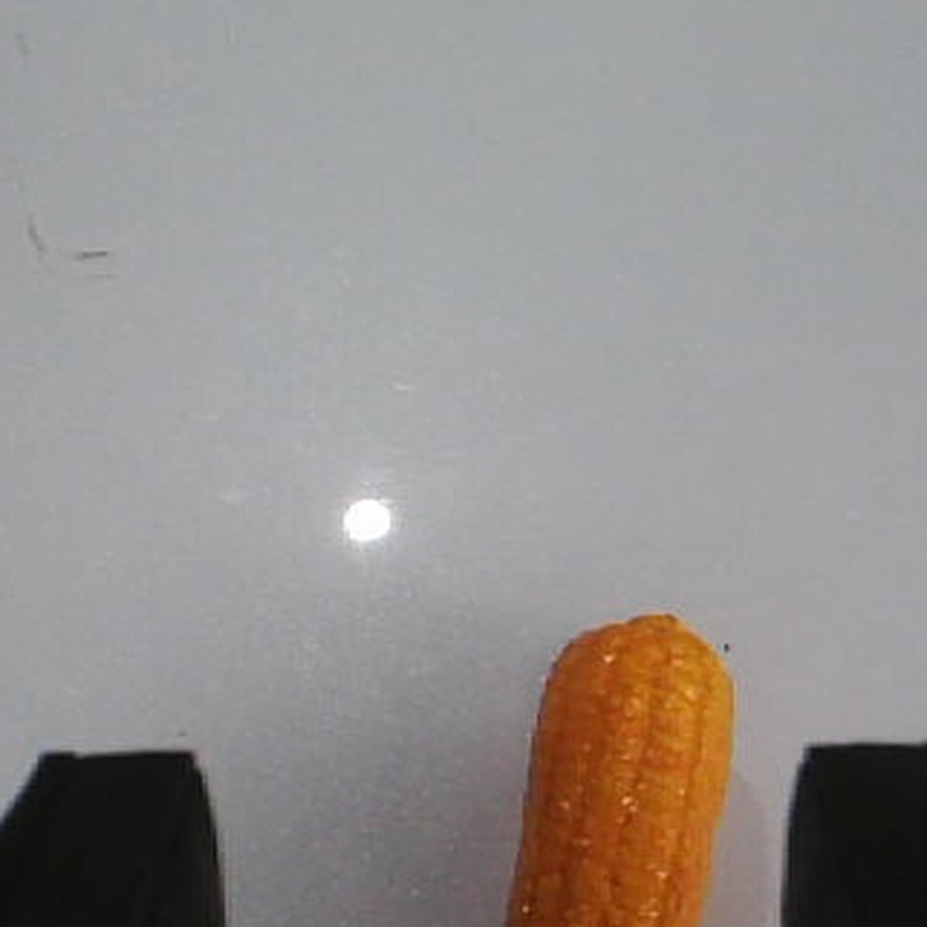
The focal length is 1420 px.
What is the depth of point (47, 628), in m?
0.38
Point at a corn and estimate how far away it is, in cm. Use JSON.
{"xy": [633, 737], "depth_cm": 30.4}
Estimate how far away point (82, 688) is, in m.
0.37
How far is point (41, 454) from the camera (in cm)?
41.5
